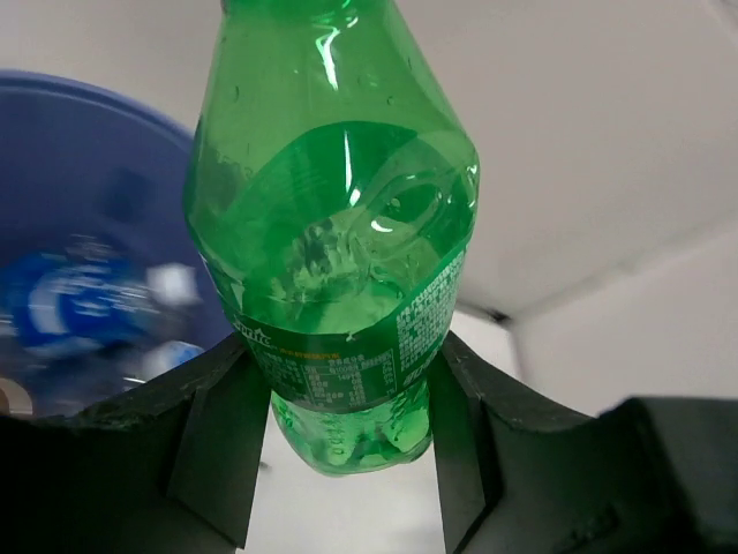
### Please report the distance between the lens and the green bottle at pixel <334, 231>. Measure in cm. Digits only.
8.6

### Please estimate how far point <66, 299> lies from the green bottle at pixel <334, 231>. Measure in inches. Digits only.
12.6

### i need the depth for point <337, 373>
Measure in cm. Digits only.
9.2

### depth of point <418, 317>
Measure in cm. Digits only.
8.8

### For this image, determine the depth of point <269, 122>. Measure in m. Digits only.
0.080

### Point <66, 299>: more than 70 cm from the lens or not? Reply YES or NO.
NO

